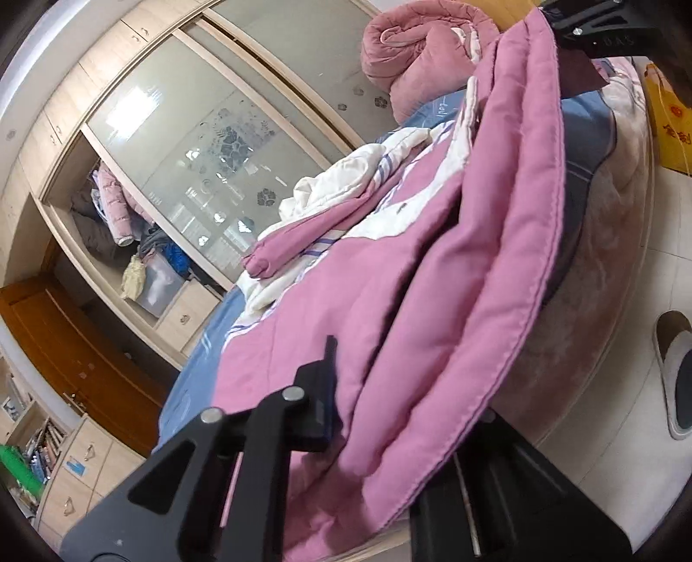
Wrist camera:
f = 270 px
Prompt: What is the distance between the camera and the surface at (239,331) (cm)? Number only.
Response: 32.6

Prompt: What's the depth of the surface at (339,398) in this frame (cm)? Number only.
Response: 7.5

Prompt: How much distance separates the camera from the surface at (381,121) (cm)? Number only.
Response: 128.5

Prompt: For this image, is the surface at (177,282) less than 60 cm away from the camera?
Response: no

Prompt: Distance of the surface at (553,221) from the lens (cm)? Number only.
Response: 4.8

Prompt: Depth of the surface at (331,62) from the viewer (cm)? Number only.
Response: 111.8

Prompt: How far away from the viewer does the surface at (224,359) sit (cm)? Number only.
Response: 29.0

